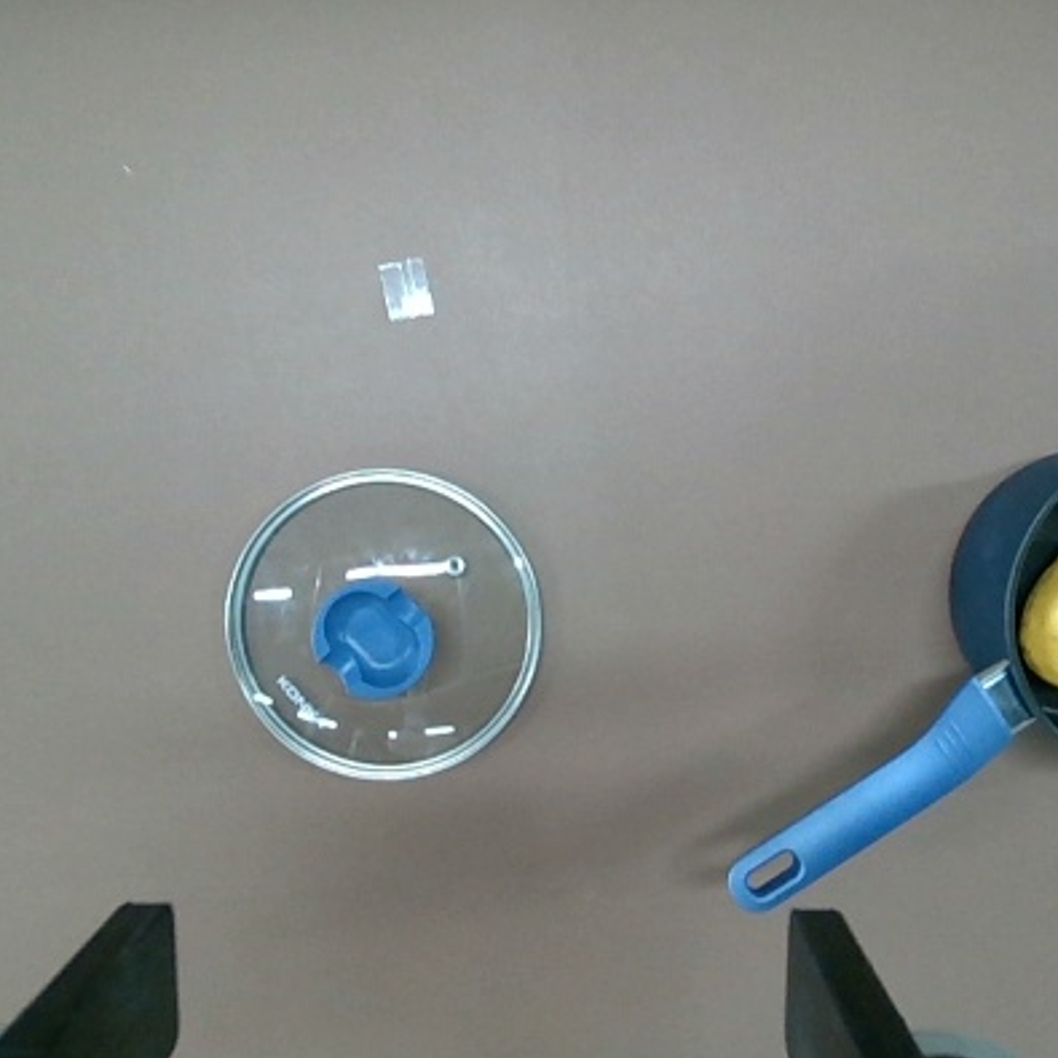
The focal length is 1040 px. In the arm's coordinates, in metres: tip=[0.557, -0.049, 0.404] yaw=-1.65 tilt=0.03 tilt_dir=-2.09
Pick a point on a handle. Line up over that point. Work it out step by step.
Handle: at (987, 713)
Spot straight below the gripper: (512, 574)
Error right in the picture ≈ 0.232 m
Error up in the picture ≈ -0.064 m
Picture right, in the arm's axes = (cos(yaw), sin(yaw)) = (cos(-1.65), sin(-1.65)) = (-0.079, -0.997)
Picture up, in the arm's axes = (-sin(yaw), cos(yaw)) = (0.997, -0.079)
Move = error right * picture right + error up * picture up = 0.232 * (-0.079, -0.997) + (-0.064) * (0.997, -0.079) = (-0.082, -0.226) m
New position = tip + move = (0.557, -0.049) + (-0.082, -0.226) = (0.475, -0.275) m
Distance to move = sqrt((-0.082)^2 + (-0.226)^2) = 0.240 m
Already lined up (within 0.02 m)? 0.240 >= 0.02, so no
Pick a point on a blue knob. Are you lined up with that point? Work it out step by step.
Blue knob: at (373, 638)
Spot straight below the gripper: (512, 574)
Error right in the picture ≈ -0.069 m
Error up in the picture ≈ -0.025 m
Picture right, in the arm's axes = (cos(yaw), sin(yaw)) = (cos(-1.65), sin(-1.65)) = (-0.079, -0.997)
Picture up, in the arm's axes = (-sin(yaw), cos(yaw)) = (0.997, -0.079)
Move = error right * picture right + error up * picture up = -0.069 * (-0.079, -0.997) + (-0.025) * (0.997, -0.079) = (-0.019, 0.071) m
New position = tip + move = (0.557, -0.049) + (-0.019, 0.071) = (0.538, 0.022) m
Distance to move = sqrt((-0.019)^2 + 0.071^2) = 0.073 m
Lined up (within 0.02 m)? 0.073 >= 0.02, so no
